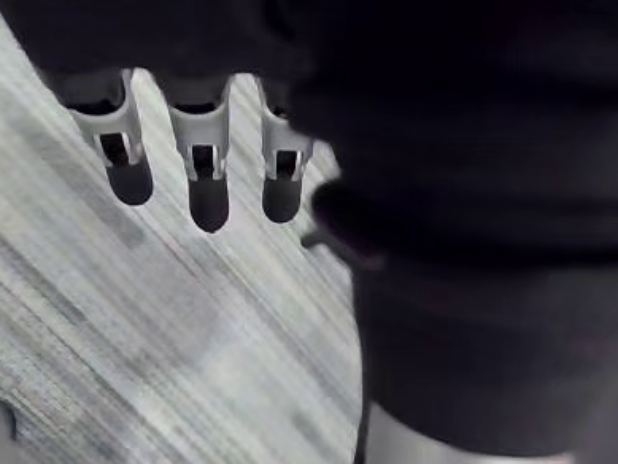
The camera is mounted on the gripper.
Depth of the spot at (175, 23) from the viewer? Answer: Estimated at 7.9 centimeters.
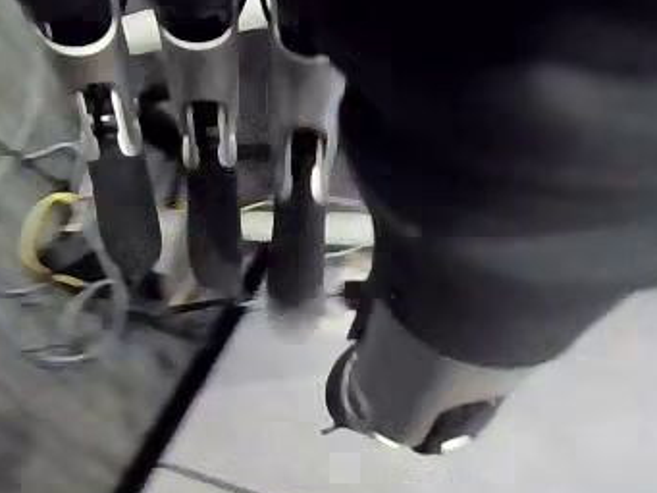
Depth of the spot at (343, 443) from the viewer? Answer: Estimated at 70.4 centimeters.
